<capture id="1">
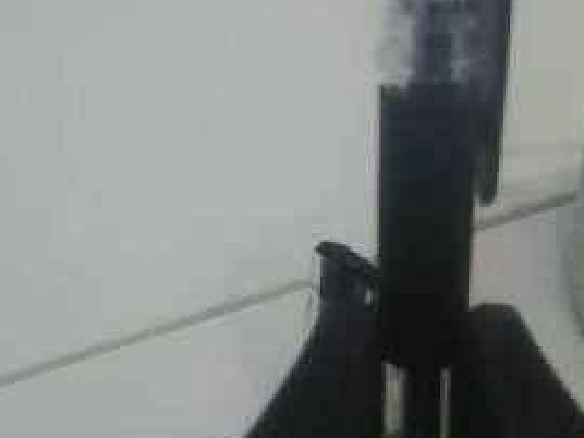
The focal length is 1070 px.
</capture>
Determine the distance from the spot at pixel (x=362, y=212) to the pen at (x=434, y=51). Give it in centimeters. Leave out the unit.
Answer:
30.4
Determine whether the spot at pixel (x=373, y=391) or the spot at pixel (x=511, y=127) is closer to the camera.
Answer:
spot at pixel (x=373, y=391)
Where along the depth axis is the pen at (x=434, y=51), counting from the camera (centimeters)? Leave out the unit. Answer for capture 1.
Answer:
9.8
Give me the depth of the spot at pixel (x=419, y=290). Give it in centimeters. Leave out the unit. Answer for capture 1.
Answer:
10.8
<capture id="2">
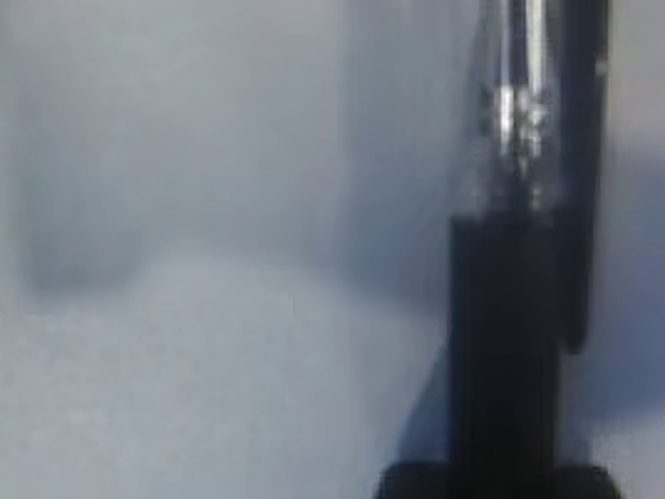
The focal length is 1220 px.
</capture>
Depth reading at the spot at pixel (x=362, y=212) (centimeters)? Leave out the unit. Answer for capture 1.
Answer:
40.1
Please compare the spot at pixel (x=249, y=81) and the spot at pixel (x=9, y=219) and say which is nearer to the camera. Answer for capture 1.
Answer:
spot at pixel (x=9, y=219)
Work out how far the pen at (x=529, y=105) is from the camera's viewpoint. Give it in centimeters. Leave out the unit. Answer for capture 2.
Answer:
10.0
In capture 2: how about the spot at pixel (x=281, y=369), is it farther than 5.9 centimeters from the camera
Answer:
yes
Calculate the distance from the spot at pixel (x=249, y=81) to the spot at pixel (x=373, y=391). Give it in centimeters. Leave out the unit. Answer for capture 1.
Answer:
36.8
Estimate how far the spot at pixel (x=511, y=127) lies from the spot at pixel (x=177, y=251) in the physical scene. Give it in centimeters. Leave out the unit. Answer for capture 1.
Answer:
16.6
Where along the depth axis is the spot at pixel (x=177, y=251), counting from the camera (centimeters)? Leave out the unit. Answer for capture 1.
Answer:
37.5
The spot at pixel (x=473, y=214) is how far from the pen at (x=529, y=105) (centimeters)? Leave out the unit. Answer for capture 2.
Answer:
1.1
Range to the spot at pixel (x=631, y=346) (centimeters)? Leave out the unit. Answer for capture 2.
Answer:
11.0
